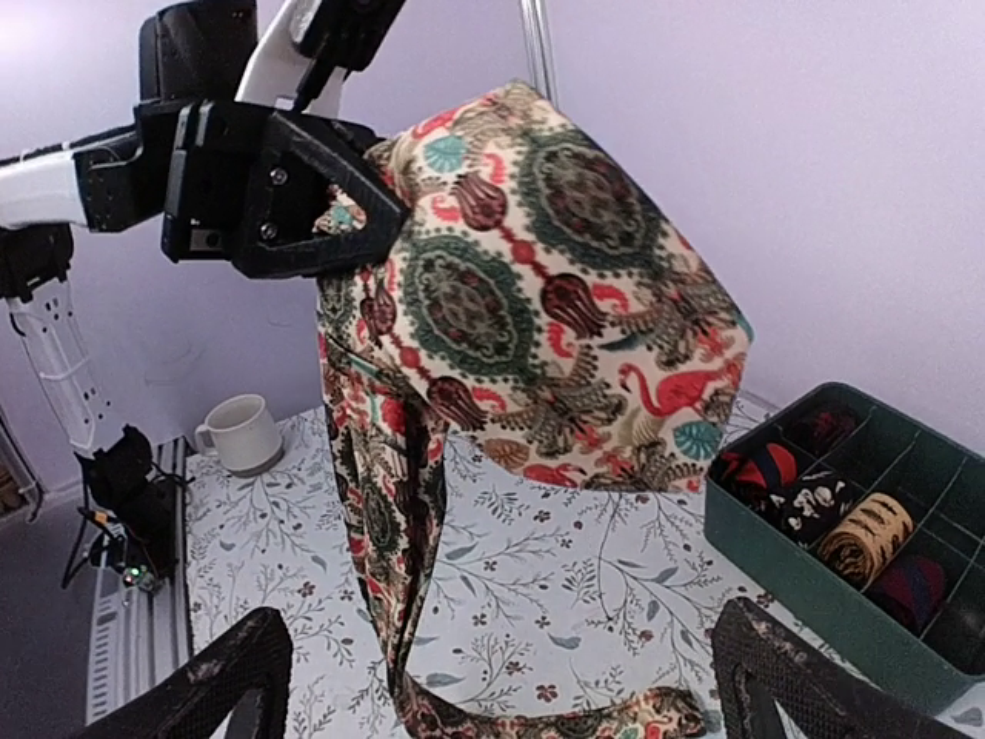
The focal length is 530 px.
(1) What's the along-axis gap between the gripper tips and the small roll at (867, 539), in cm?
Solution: 16.3cm.
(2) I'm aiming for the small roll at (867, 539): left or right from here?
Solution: Right.
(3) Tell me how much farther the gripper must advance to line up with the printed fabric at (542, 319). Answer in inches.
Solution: 2.1in.
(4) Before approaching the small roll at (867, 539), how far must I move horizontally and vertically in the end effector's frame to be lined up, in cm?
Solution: Right: 27.9cm / down: 16.4cm.
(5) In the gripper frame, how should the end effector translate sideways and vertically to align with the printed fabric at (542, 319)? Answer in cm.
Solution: Right: 1.0cm / up: 4.5cm.
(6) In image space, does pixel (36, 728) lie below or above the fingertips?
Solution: Below.
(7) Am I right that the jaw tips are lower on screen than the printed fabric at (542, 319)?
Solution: Yes.
